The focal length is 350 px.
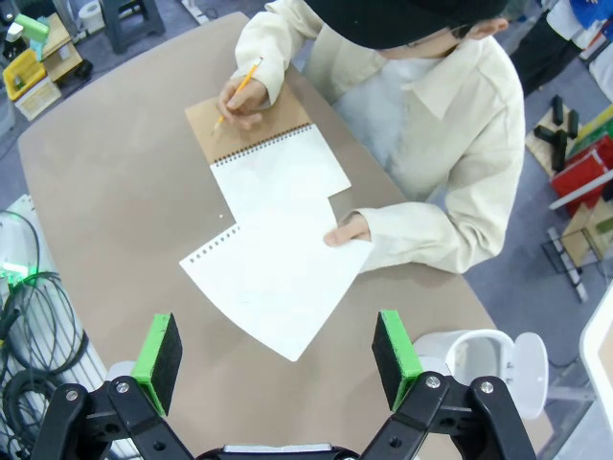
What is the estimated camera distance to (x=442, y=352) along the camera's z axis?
1.391ft

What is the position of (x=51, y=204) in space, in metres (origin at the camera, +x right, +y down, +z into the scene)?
(-0.476, -0.062, 0.525)

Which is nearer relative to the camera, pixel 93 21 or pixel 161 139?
pixel 161 139

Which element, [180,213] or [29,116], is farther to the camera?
[29,116]

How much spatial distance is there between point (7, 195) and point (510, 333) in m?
2.695

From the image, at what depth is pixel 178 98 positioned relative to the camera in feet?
1.999

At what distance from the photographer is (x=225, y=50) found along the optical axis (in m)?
0.655

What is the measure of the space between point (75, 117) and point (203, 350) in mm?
532

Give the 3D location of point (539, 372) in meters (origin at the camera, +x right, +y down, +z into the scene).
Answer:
(0.282, 0.162, 0.331)

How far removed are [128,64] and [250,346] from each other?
629 millimetres

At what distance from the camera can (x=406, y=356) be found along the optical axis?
0.112m

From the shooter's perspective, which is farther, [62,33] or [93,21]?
[93,21]

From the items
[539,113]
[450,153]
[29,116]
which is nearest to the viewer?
[450,153]

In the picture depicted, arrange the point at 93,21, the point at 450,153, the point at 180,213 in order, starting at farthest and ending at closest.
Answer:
1. the point at 93,21
2. the point at 180,213
3. the point at 450,153

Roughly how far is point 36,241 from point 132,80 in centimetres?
41.1

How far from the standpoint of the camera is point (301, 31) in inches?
24.68

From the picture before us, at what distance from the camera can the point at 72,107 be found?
22.85 inches

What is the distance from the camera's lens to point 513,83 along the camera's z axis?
40.9 cm

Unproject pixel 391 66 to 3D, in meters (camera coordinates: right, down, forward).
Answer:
(0.141, -0.283, 0.515)

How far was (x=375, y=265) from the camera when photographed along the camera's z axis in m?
0.541

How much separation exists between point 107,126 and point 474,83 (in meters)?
0.644

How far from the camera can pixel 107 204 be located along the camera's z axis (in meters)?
0.540

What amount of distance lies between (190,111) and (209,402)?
510 millimetres
